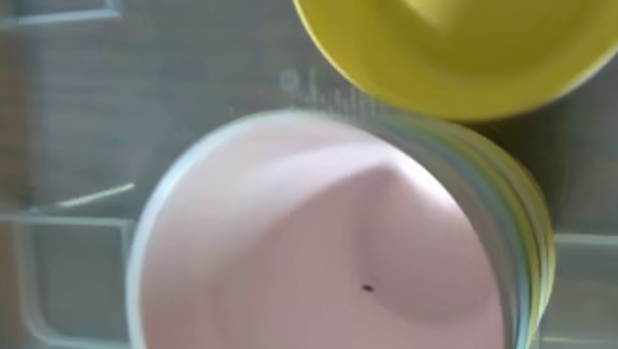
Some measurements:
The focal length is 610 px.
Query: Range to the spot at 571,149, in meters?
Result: 0.233
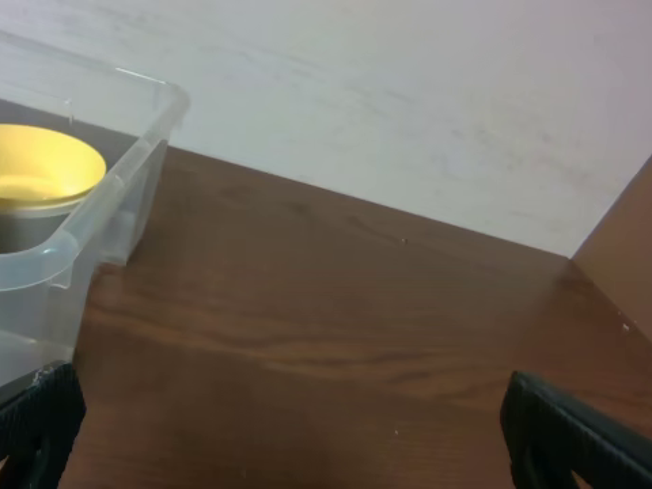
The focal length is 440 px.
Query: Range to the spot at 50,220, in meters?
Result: 0.280
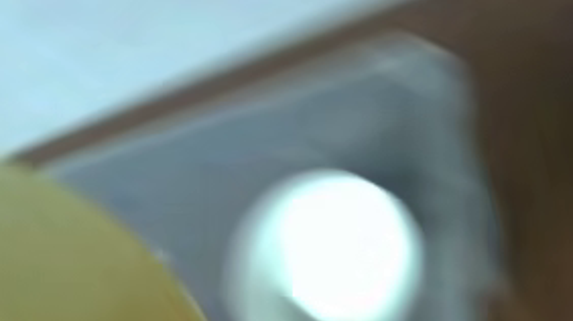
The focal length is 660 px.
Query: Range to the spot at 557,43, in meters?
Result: 0.468
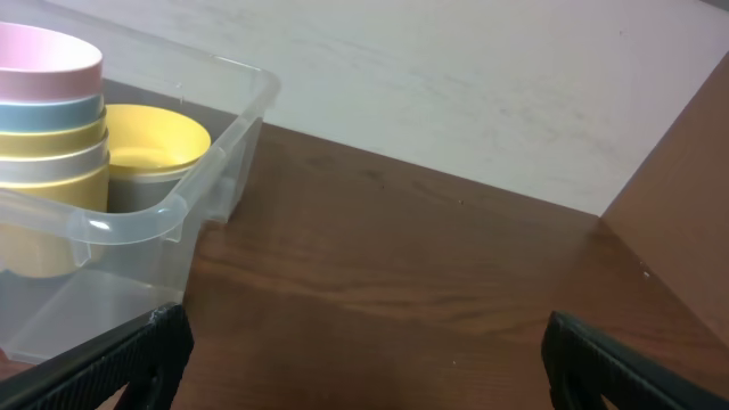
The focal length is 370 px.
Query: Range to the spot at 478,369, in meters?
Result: 0.308
